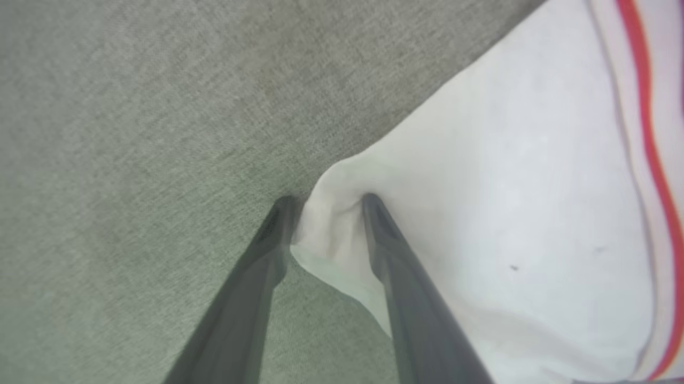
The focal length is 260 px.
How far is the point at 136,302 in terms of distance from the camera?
97 mm

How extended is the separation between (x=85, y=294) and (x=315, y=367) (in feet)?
0.305

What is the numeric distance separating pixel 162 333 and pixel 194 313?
1.8 centimetres

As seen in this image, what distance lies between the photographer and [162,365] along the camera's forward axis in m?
0.105

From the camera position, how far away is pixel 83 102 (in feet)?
0.256

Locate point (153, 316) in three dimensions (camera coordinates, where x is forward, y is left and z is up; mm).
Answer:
(99, 73, -52)

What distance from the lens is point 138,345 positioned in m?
0.102

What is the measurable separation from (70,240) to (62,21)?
2.84 inches

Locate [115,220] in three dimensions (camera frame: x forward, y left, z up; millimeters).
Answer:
(88, 78, -13)

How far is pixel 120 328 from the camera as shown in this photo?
100mm

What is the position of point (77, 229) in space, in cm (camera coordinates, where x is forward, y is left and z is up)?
(8.7, 9.3, -1.6)

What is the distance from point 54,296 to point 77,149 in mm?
62

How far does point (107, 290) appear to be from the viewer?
0.311 ft

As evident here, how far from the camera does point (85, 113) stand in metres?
0.079

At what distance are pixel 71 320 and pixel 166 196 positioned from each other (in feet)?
0.234

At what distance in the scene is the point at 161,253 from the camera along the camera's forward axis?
0.092m

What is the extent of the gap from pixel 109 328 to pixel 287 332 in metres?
0.073

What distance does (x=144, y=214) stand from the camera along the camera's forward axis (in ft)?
0.288
